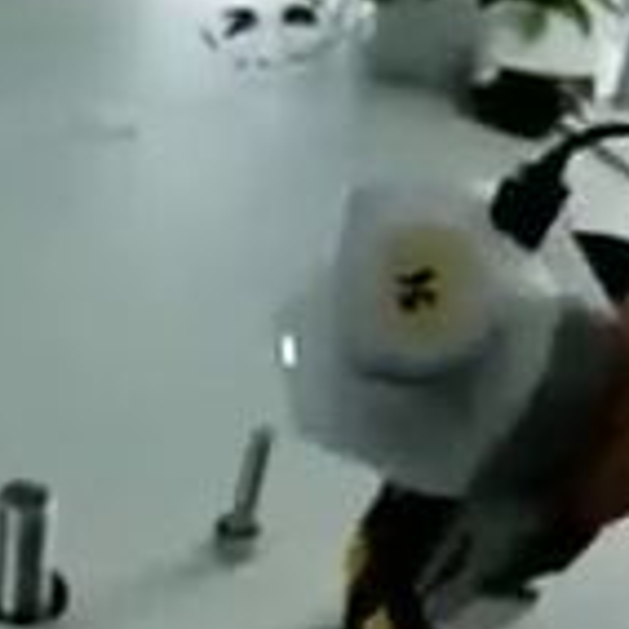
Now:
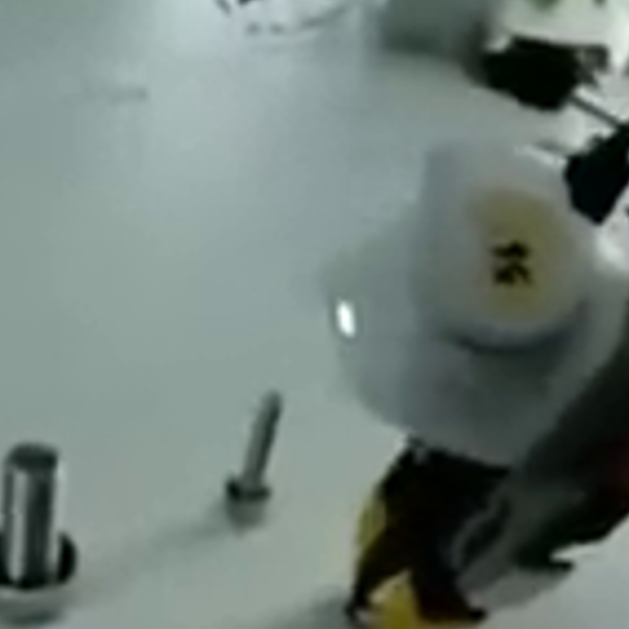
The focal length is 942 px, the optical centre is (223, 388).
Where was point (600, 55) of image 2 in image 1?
[585, 85]
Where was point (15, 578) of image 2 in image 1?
[7, 613]
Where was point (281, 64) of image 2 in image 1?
[268, 99]
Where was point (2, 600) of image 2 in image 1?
out of view
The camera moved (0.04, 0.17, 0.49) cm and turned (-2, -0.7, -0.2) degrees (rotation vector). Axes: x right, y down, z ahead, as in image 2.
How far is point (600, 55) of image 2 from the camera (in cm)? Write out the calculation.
Same point in image 1: (585, 85)
Lens distortion: too large to triangulate
Depth by eye ≈ 112.5 cm
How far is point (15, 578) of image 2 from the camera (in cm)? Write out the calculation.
Same point in image 1: (7, 613)
Lens distortion: too large to triangulate
Depth by eye ≈ 31.9 cm
